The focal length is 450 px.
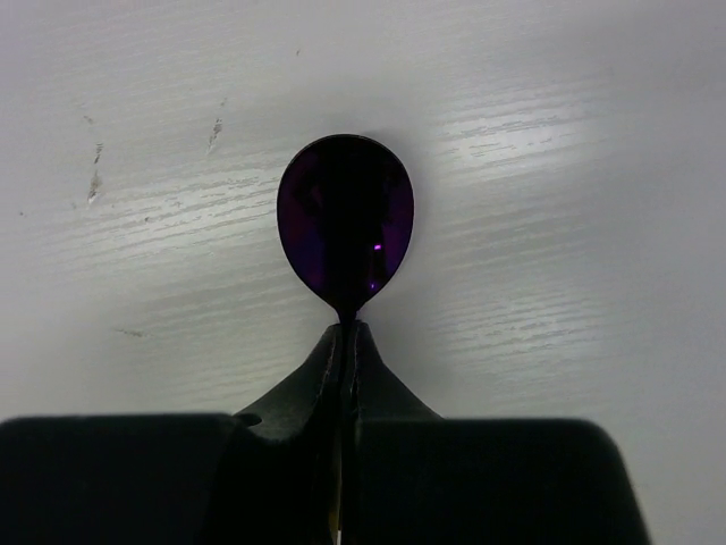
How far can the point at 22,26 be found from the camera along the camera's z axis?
0.134 meters

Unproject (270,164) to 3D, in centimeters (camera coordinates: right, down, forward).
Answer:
(-2.9, -3.5, 13.9)

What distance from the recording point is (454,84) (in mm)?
130

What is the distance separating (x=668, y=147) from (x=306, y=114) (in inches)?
4.24

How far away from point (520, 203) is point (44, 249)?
0.513ft

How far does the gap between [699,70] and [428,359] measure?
0.116 meters

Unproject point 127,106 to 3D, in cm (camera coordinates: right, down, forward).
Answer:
(-7.3, -5.2, 13.7)

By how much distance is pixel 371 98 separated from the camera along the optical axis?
0.435 ft

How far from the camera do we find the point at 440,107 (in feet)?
0.433

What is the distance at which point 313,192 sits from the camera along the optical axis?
12.6cm

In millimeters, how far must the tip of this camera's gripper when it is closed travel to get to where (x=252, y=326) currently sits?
33

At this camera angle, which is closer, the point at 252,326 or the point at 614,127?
the point at 614,127

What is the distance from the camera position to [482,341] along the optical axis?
0.485 feet

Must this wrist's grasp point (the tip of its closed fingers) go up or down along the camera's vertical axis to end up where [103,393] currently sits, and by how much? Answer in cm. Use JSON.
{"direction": "down", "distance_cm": 2.3}

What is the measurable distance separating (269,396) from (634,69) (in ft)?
0.434

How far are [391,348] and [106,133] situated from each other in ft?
0.374

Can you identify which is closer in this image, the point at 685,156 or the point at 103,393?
the point at 685,156

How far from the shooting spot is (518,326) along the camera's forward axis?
5.75 inches

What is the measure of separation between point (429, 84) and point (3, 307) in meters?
0.162

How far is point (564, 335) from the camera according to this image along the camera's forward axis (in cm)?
14.6

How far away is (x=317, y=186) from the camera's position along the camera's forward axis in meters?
0.125

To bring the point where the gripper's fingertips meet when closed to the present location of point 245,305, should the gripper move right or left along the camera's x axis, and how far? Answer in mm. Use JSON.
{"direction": "left", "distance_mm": 35}

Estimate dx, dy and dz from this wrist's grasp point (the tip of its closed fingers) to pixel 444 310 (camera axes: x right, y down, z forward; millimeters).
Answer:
(31, -8, -3)

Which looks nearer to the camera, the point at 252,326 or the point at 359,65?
the point at 359,65

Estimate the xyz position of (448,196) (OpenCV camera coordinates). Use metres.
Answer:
(0.026, -0.024, 0.138)
